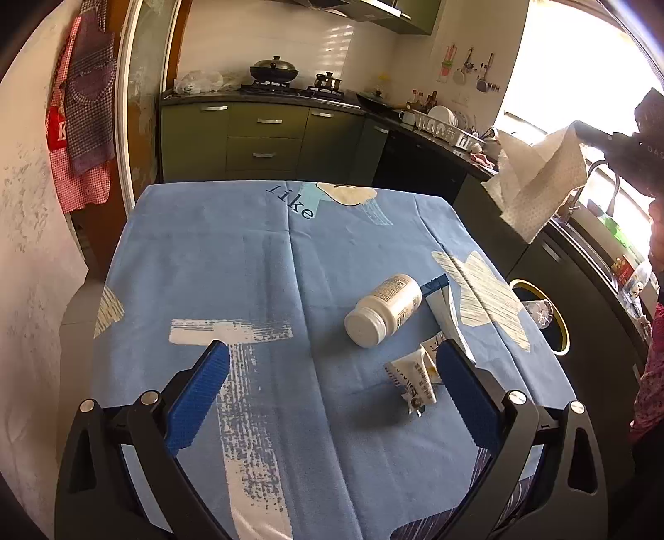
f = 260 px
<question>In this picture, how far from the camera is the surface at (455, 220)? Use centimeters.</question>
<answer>51.9</answer>
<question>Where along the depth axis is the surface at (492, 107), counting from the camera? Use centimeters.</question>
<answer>111.1</answer>
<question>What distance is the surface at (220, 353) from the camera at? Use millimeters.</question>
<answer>101</answer>
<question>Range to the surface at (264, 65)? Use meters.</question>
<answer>1.131</answer>
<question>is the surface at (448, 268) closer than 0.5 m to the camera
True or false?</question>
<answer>true</answer>
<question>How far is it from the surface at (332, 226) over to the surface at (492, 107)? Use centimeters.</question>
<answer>160.0</answer>
